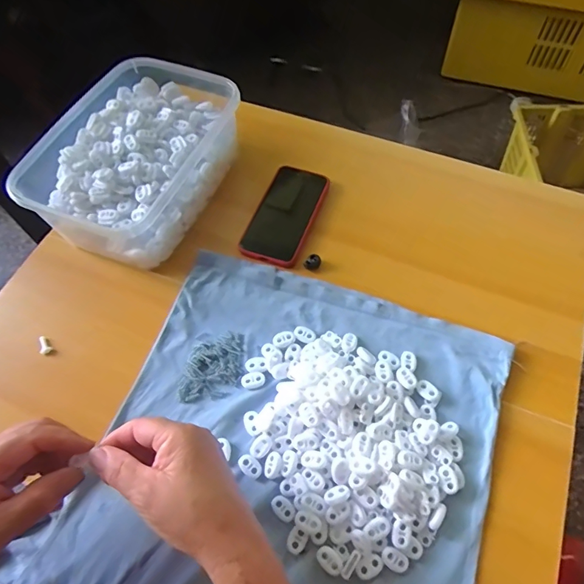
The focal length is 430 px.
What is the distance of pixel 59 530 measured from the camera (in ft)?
1.22

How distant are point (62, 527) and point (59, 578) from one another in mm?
37

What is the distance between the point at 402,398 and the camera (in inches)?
15.72

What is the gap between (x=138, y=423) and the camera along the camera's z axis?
322mm

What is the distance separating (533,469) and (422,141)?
1197 mm

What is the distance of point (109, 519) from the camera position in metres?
0.38

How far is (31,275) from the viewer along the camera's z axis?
0.50 meters

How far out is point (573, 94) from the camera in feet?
4.40

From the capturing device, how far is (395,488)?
0.35 metres

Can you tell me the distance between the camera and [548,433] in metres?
0.39

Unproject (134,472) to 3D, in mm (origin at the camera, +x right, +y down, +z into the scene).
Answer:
(-107, 123, 297)

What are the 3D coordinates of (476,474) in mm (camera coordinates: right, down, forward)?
(162, 160, 373)

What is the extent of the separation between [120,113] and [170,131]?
0.07 m

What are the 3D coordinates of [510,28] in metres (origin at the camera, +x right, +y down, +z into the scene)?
(0.647, -0.782, 1.284)

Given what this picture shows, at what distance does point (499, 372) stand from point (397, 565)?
196 mm

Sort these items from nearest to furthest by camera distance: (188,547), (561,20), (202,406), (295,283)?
1. (188,547)
2. (202,406)
3. (295,283)
4. (561,20)

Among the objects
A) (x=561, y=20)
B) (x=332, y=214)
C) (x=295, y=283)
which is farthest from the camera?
(x=561, y=20)

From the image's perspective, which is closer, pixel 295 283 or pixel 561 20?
pixel 295 283

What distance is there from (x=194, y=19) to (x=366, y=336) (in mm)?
1189

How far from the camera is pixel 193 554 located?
0.27 m

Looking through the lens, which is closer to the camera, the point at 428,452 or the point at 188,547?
the point at 188,547

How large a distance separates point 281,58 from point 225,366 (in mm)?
1444

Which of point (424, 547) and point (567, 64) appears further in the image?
point (567, 64)
